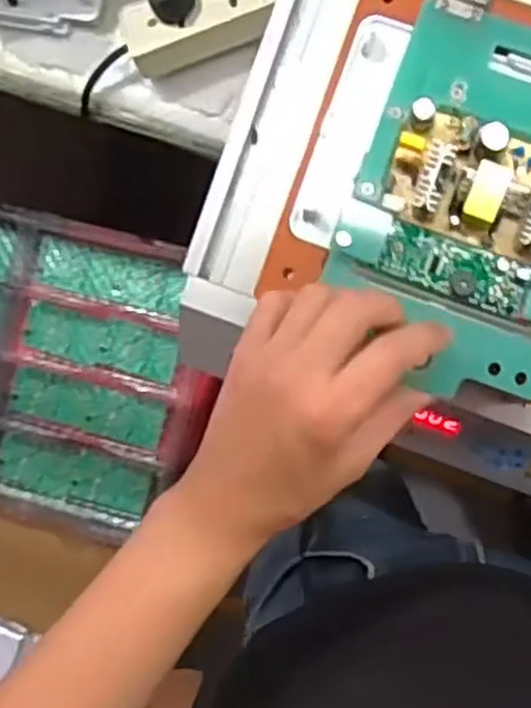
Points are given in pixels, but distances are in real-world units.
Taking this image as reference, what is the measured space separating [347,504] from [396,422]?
0.283 m

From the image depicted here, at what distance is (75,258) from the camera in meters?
0.976

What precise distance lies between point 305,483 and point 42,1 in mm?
526

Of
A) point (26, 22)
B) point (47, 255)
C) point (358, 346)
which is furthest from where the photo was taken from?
point (47, 255)

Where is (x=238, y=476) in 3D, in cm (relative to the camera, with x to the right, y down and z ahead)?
(-1.3, 6.0, 36.7)

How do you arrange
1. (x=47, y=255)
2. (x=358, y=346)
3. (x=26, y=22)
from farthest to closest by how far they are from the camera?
(x=47, y=255)
(x=26, y=22)
(x=358, y=346)

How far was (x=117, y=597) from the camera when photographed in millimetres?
364

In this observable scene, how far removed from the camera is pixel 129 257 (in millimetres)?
967

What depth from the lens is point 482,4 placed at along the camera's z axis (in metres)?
0.418

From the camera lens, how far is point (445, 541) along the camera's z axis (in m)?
0.593

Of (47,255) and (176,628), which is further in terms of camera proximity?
(47,255)

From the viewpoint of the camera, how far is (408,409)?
0.401 metres

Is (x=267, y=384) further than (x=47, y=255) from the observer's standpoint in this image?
No

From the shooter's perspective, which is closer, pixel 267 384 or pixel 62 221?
pixel 267 384

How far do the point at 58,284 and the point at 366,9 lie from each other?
2.094 ft

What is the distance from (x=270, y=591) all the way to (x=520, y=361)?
303 mm

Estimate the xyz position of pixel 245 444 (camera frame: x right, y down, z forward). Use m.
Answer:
(-0.009, 0.044, 0.365)

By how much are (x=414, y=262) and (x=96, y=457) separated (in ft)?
2.144

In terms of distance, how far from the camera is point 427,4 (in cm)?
42.2

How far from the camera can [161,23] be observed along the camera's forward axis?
0.642m

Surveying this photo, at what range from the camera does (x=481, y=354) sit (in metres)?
0.401

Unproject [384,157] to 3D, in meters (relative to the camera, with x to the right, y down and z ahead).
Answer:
(0.065, -0.106, 0.419)

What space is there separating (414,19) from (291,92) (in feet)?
0.340
